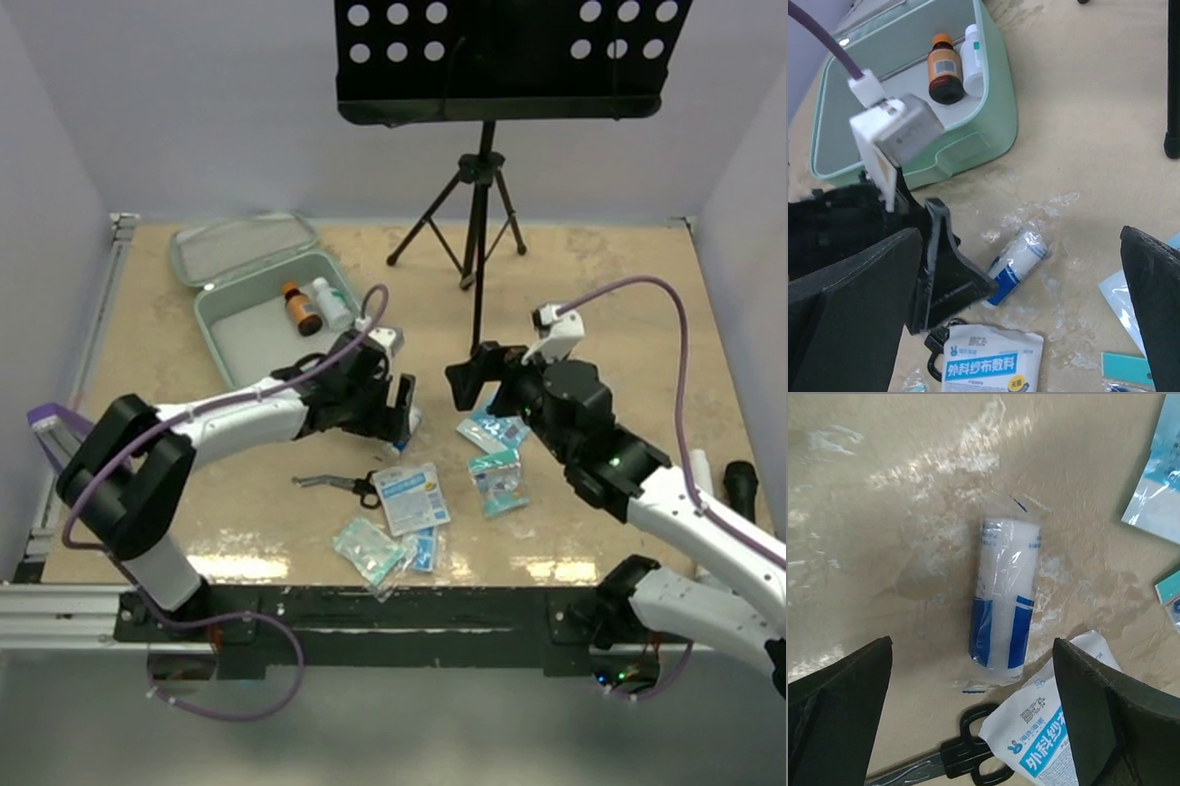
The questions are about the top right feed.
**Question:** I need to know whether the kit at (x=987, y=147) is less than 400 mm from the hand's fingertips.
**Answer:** Yes

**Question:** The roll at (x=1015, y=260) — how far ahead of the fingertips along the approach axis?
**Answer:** 3.4 in

